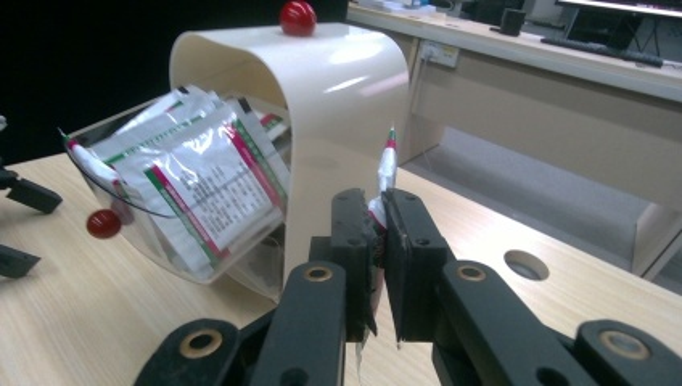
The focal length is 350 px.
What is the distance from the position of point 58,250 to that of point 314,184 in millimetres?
272

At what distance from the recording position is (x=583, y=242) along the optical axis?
1.537 metres

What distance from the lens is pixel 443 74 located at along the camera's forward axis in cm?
153.0

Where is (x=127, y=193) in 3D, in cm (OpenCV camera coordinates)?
(-10.5, 0.1, 17.1)

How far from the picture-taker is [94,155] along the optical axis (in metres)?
0.185

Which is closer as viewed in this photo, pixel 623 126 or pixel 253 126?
pixel 253 126

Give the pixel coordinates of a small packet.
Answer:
[386,171]

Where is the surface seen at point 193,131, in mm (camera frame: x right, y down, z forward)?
(-83, -35, 197)

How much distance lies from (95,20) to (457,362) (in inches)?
38.11

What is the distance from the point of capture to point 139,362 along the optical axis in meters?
0.251

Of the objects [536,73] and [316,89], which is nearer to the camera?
[316,89]

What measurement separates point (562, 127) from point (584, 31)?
2878mm

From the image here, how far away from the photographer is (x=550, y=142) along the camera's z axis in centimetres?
137.9

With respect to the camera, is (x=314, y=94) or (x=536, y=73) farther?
(x=536, y=73)

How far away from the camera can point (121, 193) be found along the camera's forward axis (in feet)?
0.569

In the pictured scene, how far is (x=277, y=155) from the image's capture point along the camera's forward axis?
22.7 centimetres

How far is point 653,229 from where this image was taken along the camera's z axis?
141.0 cm

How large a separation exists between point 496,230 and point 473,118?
1204 millimetres
